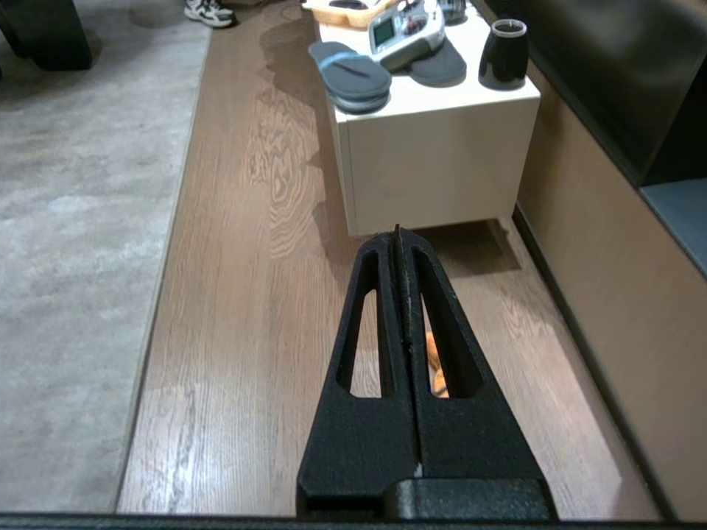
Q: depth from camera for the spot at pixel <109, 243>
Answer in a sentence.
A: From where the picture was taken, the spot at pixel <109, 243> is about 48.6 in away.
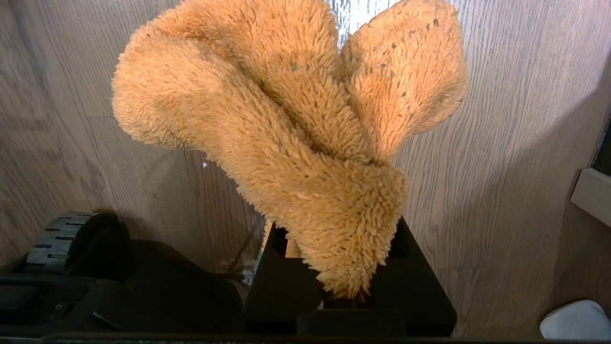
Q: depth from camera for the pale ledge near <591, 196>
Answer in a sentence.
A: From where the picture was taken, the pale ledge near <591, 196> is about 18.0 in away.
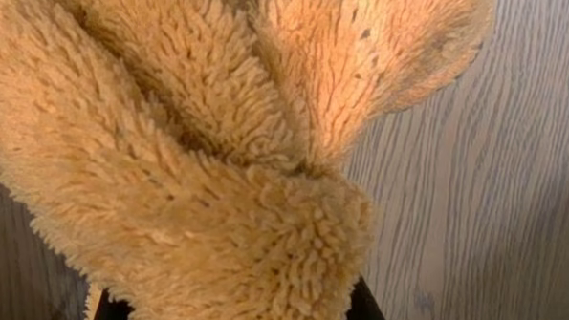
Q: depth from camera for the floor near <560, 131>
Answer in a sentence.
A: From where the picture was taken, the floor near <560, 131> is about 20.3 in away.
